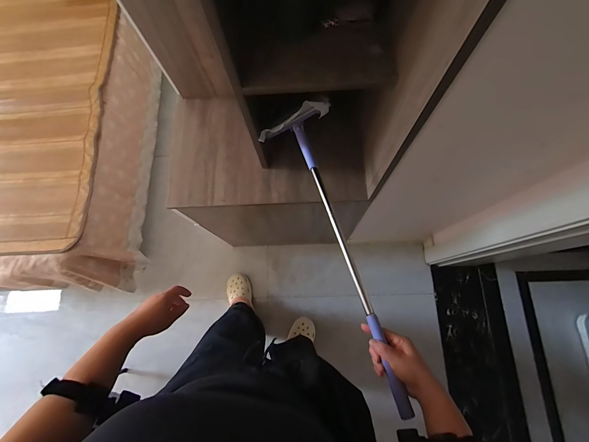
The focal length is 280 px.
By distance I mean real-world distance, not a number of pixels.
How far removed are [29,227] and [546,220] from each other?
64.57 inches

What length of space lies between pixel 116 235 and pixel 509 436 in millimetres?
1884

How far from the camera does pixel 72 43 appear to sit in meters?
1.301

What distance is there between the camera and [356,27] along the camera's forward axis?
537 millimetres

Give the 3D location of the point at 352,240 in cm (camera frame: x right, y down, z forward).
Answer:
(28.5, 9.4, 137.5)

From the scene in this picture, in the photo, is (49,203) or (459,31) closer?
(459,31)

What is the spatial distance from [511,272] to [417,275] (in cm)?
44.2

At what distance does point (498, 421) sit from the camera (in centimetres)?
122.4

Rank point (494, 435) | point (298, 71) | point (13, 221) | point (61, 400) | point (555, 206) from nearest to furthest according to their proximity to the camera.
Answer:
point (61, 400), point (298, 71), point (555, 206), point (13, 221), point (494, 435)

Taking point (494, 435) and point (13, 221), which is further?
point (494, 435)

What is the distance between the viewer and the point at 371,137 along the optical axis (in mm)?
716

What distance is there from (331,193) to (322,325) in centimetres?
79.6

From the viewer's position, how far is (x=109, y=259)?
1.127 m

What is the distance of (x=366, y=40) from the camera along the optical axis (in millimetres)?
528

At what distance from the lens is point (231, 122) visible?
0.911 metres

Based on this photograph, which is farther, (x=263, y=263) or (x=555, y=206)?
(x=263, y=263)

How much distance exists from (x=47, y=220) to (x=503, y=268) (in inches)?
77.75

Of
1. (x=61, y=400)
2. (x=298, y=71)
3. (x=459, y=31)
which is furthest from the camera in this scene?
(x=298, y=71)

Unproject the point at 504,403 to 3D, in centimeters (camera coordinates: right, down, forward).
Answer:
(92.3, 80.1, 123.5)

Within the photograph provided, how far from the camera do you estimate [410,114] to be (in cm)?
45.6

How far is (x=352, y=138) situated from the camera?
796 millimetres

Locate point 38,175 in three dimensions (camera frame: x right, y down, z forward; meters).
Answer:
(-0.996, -0.178, 1.094)

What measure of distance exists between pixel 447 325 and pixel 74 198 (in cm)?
169.0
